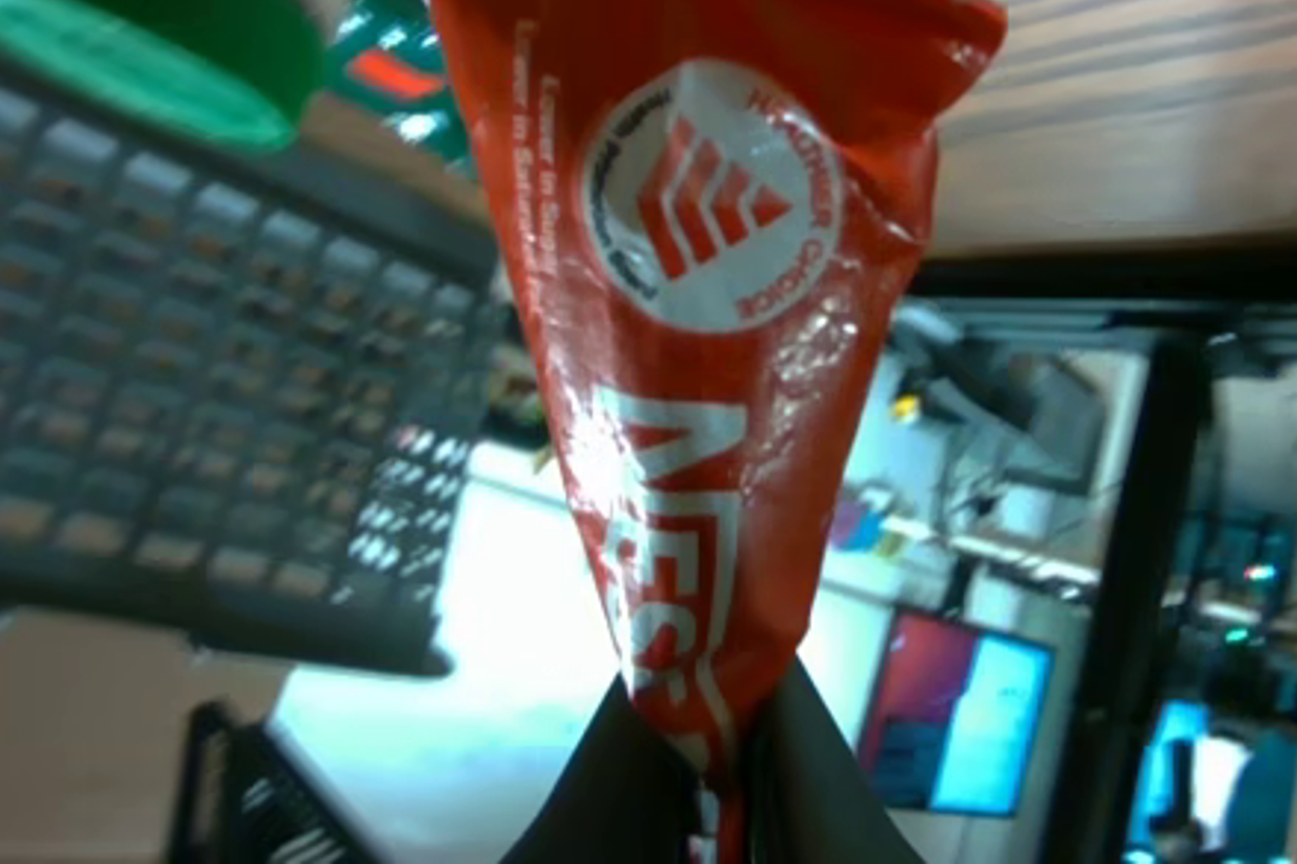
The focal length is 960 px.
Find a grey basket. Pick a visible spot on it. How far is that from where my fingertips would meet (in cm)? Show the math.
Where the fingertips would meet: pixel (713, 682), depth ≈ 9.5 cm
Grey basket: pixel (140, 337), depth ≈ 48.6 cm
Ahead = object depth - fingertip depth = 48.6 - 9.5 = 39.1 cm
Right of the fingertips ≈ -29.4 cm
Down from the fingertips ≈ -3.1 cm
Distance = √(ahead² + right² + down²) = √(39.1² + (-29.4)² + (-3.1)²) = 49.0 cm
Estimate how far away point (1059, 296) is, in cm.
36.5
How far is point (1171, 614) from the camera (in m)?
0.33
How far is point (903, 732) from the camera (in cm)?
159.0
